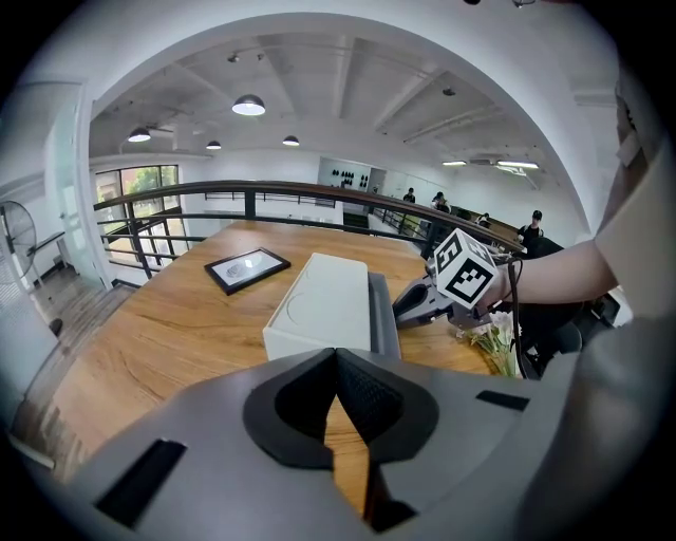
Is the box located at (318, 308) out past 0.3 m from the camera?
No

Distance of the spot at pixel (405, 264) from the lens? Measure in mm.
Roughly 637 mm from the viewpoint.

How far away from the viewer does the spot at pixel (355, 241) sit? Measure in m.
0.781 m or so.

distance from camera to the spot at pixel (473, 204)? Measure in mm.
Around 4290 mm.

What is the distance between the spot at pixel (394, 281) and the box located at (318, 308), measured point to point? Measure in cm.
approx 34.1 cm

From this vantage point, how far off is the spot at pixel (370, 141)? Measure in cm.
The depth is 475.7 cm.

